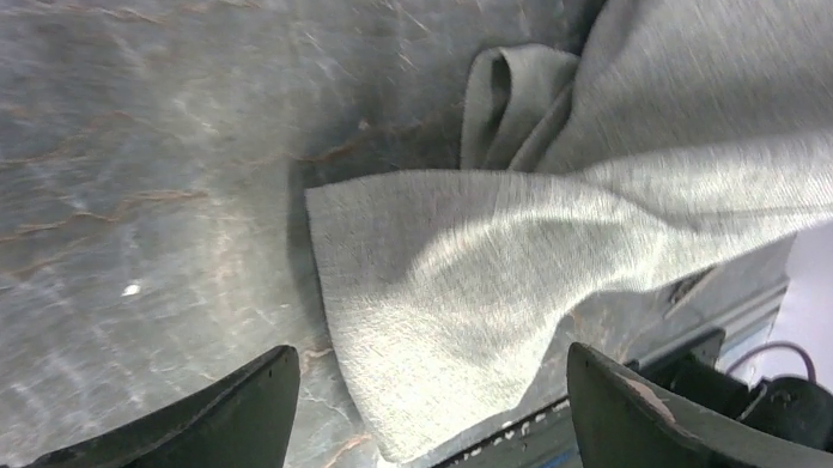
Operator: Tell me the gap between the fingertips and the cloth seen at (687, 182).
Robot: 0.113m
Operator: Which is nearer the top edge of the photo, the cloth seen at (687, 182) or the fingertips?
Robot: the cloth seen at (687, 182)
